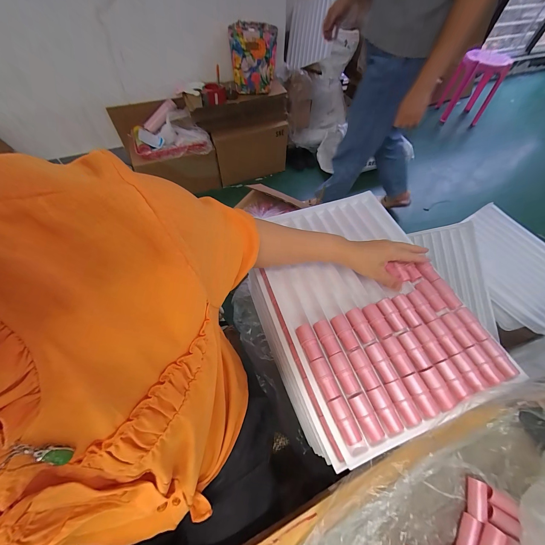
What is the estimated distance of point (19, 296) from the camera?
122 millimetres

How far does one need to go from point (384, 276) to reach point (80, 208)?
41.6cm

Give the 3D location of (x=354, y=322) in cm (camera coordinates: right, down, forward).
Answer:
(13.8, 8.3, 41.0)

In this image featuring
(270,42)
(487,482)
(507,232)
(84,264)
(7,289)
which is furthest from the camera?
(270,42)

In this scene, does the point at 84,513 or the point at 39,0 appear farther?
the point at 39,0

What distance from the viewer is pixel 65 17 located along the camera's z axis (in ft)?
3.56

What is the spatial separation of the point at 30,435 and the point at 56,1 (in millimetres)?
1734

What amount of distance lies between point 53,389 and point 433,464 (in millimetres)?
442

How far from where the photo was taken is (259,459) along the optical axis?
0.42 metres

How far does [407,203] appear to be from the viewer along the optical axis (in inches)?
61.55

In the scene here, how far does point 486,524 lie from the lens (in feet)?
1.04

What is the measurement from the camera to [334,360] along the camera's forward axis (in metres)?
0.38

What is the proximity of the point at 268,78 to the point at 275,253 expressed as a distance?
4.319 ft

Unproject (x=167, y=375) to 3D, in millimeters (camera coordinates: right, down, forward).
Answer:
(-83, 82, 194)

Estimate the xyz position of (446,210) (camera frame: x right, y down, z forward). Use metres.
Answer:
(1.209, -0.432, 1.703)

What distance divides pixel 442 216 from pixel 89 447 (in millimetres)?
2095

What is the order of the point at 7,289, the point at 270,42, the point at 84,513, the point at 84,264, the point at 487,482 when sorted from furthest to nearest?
the point at 270,42 → the point at 487,482 → the point at 84,513 → the point at 84,264 → the point at 7,289

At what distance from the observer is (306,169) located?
6.037 feet

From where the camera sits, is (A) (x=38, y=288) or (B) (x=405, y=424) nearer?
(A) (x=38, y=288)

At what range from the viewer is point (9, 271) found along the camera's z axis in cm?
11.8

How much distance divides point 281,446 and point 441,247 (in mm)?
982

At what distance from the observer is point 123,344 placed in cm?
16.5
